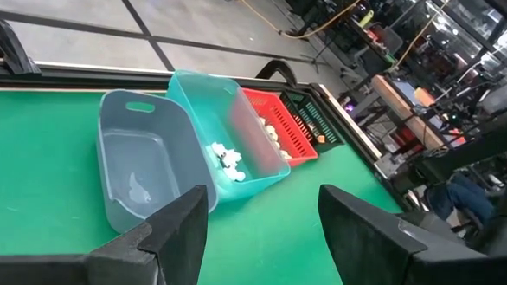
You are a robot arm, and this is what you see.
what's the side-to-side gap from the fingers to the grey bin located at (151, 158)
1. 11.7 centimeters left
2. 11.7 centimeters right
1. 11.7 centimeters left
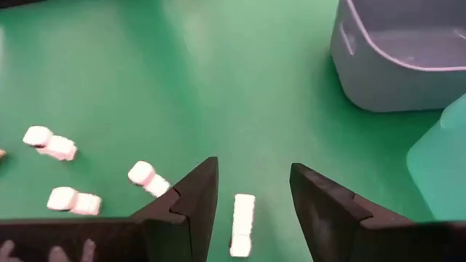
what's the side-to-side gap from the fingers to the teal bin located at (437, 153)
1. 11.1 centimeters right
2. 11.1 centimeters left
1. 11.1 centimeters right
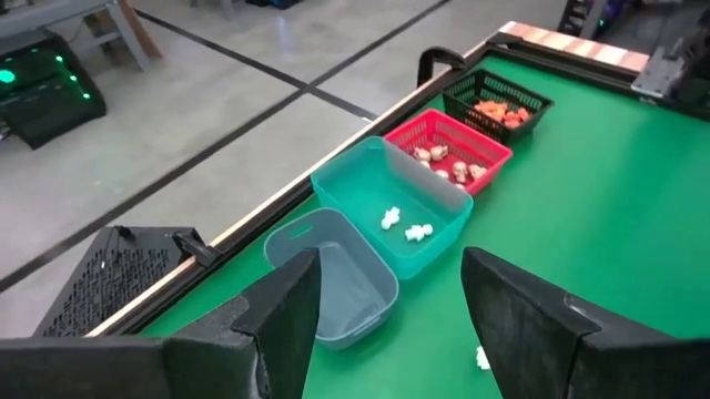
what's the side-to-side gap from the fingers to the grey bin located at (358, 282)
1.1 centimeters left
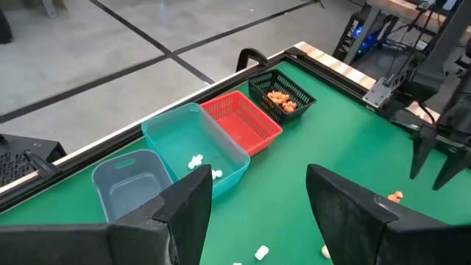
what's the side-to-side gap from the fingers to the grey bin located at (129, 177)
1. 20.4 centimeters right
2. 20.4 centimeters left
2. 20.4 centimeters left
